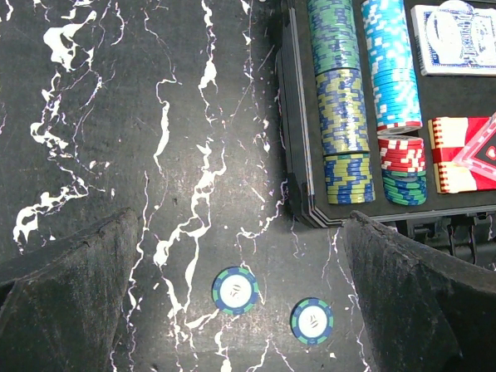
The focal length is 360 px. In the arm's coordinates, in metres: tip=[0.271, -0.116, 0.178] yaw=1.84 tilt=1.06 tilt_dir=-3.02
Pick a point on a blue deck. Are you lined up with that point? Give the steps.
Blue deck: at (458, 40)
Where the gripper would land, going straight down: (192, 226)
Offset right in the image ≈ 0.227 m
Offset up in the image ≈ 0.167 m
Image right, in the arm's axes = (cos(yaw), sin(yaw)) = (cos(1.84), sin(1.84)) = (-0.266, 0.964)
Image up, in the arm's axes = (-sin(yaw), cos(yaw)) = (-0.964, -0.266)
Move = offset right · image right + offset up · image up = 0.227 · (-0.266, 0.964) + 0.167 · (-0.964, -0.266) = (-0.221, 0.174) m
Target = tip + move = (0.271, -0.116) + (-0.221, 0.174) = (0.050, 0.058) m
Length of the move = √((-0.221)² + 0.174²) = 0.281 m
Lined up (within 0.02 m)? 0.281 ≥ 0.02, so no
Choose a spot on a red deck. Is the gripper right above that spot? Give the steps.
Red deck: at (448, 152)
Where the gripper would land, going straight down: (192, 226)
Offset right in the image ≈ 0.208 m
Offset up in the image ≈ 0.062 m
Image right, in the arm's axes = (cos(yaw), sin(yaw)) = (cos(1.84), sin(1.84)) = (-0.266, 0.964)
Image up, in the arm's axes = (-sin(yaw), cos(yaw)) = (-0.964, -0.266)
Move = offset right · image right + offset up · image up = 0.208 · (-0.266, 0.964) + 0.062 · (-0.964, -0.266) = (-0.115, 0.184) m
Target = tip + move = (0.271, -0.116) + (-0.115, 0.184) = (0.156, 0.068) m
Length of the move = √((-0.115)² + 0.184²) = 0.217 m
Lined up (within 0.02 m)? 0.217 ≥ 0.02, so no
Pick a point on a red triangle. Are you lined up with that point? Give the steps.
Red triangle: at (493, 149)
Where the gripper would land, going straight down: (192, 226)
Offset right in the image ≈ 0.247 m
Offset up in the image ≈ 0.065 m
Image right, in the arm's axes = (cos(yaw), sin(yaw)) = (cos(1.84), sin(1.84)) = (-0.266, 0.964)
Image up, in the arm's axes = (-sin(yaw), cos(yaw)) = (-0.964, -0.266)
Move = offset right · image right + offset up · image up = 0.247 · (-0.266, 0.964) + 0.065 · (-0.964, -0.266) = (-0.128, 0.221) m
Target = tip + move = (0.271, -0.116) + (-0.128, 0.221) = (0.143, 0.105) m
Length of the move = √((-0.128)² + 0.221²) = 0.255 m
Lined up (within 0.02 m)? 0.255 ≥ 0.02, so no
